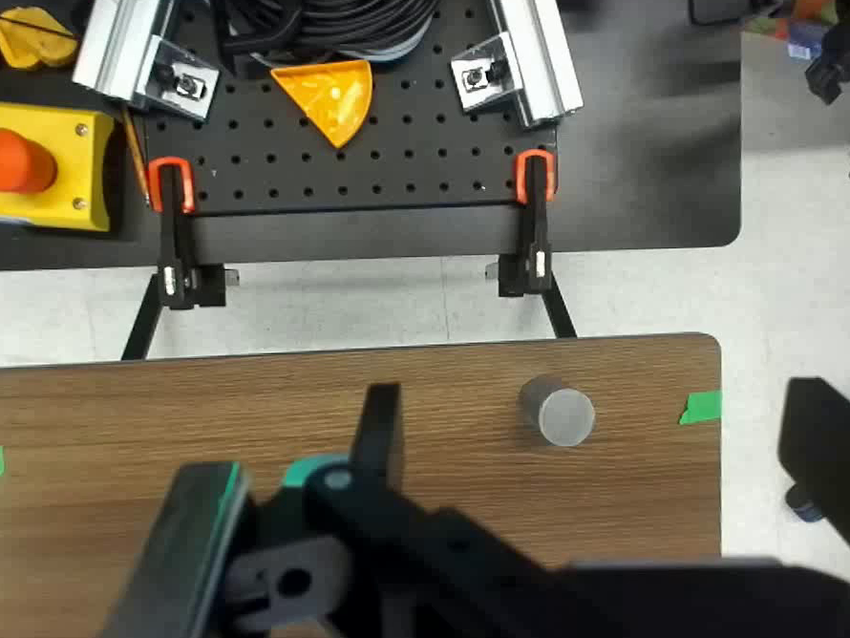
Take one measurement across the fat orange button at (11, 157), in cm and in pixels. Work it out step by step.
Real size ≈ 3.6 cm
Edges: (6, 192), (16, 132)
Apparent size = √((16 − 6)² + (192 − 132)²) = 61 px
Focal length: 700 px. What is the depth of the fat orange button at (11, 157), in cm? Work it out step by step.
Distance = focal length × real size ÷ apparent size = 700 × 3.6 ÷ 61 = 41.3 cm
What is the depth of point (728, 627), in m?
0.085
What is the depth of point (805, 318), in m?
1.327
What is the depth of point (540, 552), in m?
0.589
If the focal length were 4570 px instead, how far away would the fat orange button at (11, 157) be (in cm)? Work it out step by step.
Distance = focal length × real size ÷ apparent size = 4570 × 3.6 ÷ 61 = 269.7 cm
